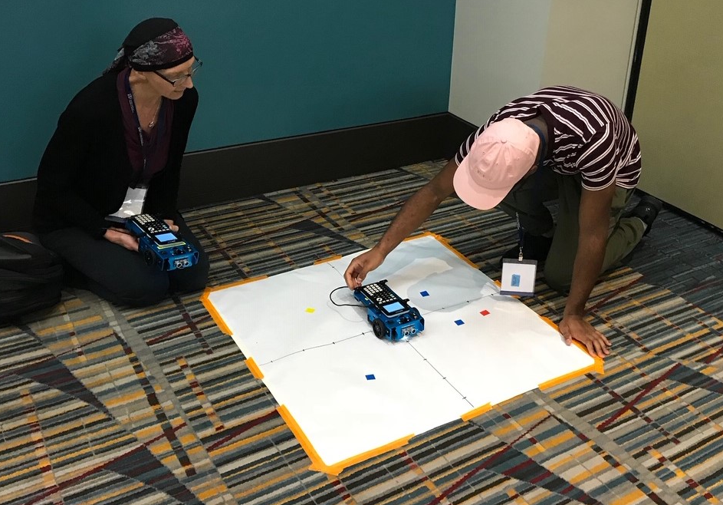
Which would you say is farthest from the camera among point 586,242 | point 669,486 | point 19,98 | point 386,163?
point 386,163

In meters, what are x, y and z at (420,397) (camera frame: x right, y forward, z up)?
(0.16, 2.17, -0.40)

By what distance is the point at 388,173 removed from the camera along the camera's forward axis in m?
3.54

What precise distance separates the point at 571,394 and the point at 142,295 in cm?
136

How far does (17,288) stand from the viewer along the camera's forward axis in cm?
235

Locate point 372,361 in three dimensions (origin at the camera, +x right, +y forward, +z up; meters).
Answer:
(0.03, 2.29, -0.32)

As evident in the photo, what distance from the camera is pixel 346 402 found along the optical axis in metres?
2.13

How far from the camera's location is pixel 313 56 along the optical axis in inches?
125

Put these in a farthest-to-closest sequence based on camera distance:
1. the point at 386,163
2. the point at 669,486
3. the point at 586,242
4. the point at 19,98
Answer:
the point at 386,163 > the point at 19,98 > the point at 586,242 > the point at 669,486

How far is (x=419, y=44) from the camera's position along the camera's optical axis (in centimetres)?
338

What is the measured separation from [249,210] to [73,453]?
1411 millimetres

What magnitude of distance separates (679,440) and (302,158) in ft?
6.27

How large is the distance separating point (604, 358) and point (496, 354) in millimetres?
332

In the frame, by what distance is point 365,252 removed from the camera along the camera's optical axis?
2.55m

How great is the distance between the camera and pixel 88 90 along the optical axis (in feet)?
7.88

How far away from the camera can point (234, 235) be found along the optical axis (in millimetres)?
2996

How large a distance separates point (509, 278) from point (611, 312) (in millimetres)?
376

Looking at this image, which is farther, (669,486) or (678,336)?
(678,336)

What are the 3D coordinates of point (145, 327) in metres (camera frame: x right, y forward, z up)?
(-0.68, 2.45, -0.23)

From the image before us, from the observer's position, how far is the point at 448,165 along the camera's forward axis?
2358mm

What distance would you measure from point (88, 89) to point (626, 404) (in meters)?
1.85

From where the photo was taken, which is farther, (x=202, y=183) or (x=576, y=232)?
(x=202, y=183)

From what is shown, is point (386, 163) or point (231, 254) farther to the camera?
point (386, 163)
